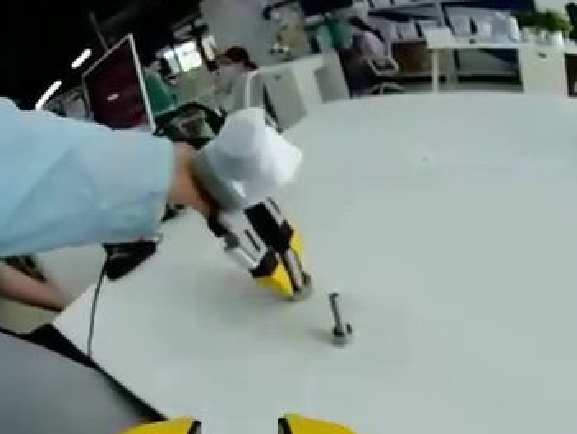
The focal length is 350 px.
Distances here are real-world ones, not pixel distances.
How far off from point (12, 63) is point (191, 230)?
17.316 ft

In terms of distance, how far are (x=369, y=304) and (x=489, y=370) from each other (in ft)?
0.495

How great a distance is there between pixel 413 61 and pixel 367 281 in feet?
17.780

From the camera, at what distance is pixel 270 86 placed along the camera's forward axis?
373.0cm

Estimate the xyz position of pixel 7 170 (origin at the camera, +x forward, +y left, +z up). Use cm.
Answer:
(18.6, 19.4, 4.2)

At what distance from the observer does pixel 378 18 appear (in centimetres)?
485.0

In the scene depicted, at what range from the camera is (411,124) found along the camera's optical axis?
84.3 cm

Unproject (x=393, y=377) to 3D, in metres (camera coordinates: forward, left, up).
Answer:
(0.274, -0.098, -0.135)

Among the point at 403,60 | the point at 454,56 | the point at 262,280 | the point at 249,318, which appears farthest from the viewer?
the point at 403,60

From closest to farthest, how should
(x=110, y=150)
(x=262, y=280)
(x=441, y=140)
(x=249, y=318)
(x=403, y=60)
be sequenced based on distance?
(x=110, y=150), (x=262, y=280), (x=249, y=318), (x=441, y=140), (x=403, y=60)

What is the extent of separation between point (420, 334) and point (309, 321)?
0.120 metres

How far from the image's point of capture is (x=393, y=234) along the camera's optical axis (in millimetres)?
461

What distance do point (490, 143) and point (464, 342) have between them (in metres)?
0.512

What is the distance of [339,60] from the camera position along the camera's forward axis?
409.7 cm

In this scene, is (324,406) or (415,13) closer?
(324,406)

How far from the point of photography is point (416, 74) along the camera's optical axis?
4.838m

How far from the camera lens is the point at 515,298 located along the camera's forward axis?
0.303m

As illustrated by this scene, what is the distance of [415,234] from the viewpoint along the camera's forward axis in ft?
1.465

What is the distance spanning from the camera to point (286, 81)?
3.603m

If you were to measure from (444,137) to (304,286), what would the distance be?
1.739 ft

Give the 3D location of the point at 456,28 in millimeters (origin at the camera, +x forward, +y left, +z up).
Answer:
(4200, -2592, 2833)

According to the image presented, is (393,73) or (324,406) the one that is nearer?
(324,406)

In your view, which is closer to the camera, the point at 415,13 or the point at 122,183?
the point at 122,183
